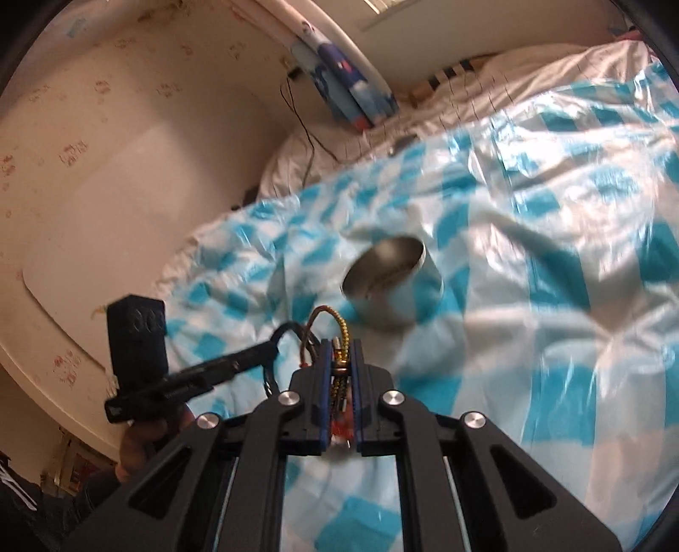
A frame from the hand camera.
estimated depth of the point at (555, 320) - 14.2 cm
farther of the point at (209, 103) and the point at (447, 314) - the point at (209, 103)
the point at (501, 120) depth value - 37.4 cm
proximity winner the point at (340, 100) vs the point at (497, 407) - the point at (497, 407)
